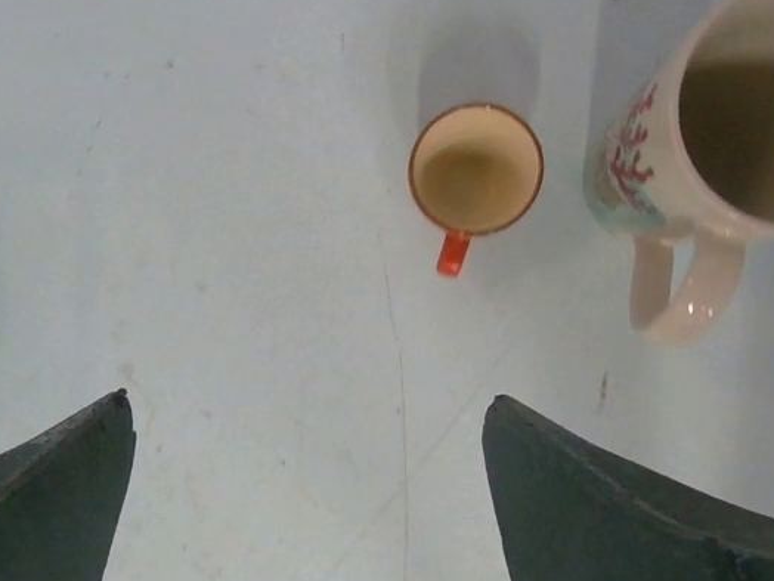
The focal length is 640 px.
Query: Seen from the reverse side of a transparent slide of this photo, which side of the tan cup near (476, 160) is the handle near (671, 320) on: left or right?
(a) right (b) left
Result: (b)
Query: Suppose a robot labels objects in order along a horizontal pass, and the tan cup gets an earlier label than the handle. Did it start at the right or left?
(a) left (b) right
Result: (a)
